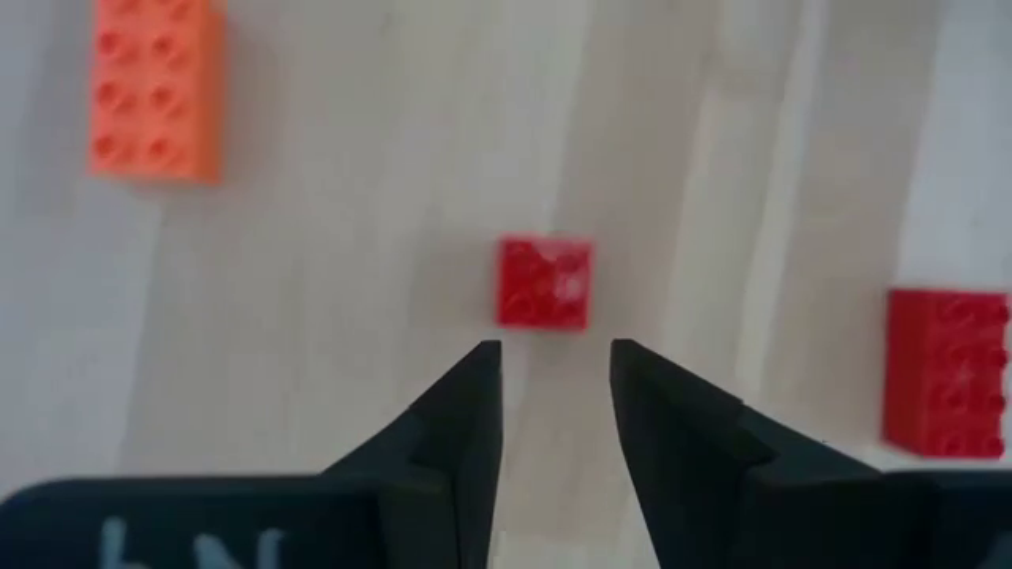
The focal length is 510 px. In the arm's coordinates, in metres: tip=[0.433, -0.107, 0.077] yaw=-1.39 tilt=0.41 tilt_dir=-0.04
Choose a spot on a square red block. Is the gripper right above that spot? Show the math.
Square red block: at (544, 285)
Going straight down, the gripper lands at: (509, 342)
Error right in the picture ≈ 0.011 m
Error up in the picture ≈ 0.021 m
Picture right, in the arm's axes = (cos(yaw), sin(yaw)) = (cos(-1.39), sin(-1.39)) = (0.180, -0.984)
Picture up, in the arm's axes = (-sin(yaw), cos(yaw)) = (0.984, 0.180)
Move = error right × picture right + error up × picture up = 0.011 × (0.180, -0.984) + 0.021 × (0.984, 0.180) = (0.023, -0.007) m
Target = tip + move = (0.433, -0.107) + (0.023, -0.007) = (0.456, -0.114) m
Length of the move = √(0.023² + (-0.007)²) = 0.024 m
Lined up (within 0.02 m)? 0.024 ≥ 0.02, so no
